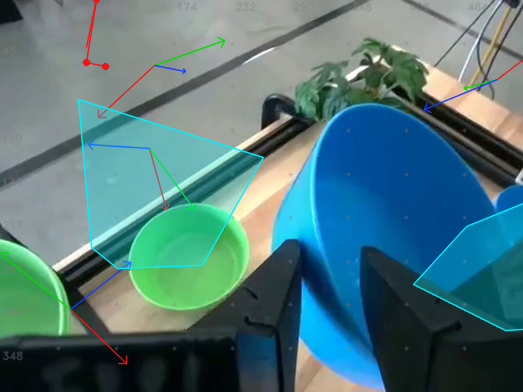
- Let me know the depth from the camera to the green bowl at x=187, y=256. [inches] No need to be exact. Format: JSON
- {"result_in": 16}
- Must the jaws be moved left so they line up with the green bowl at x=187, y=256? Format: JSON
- {"result": true}
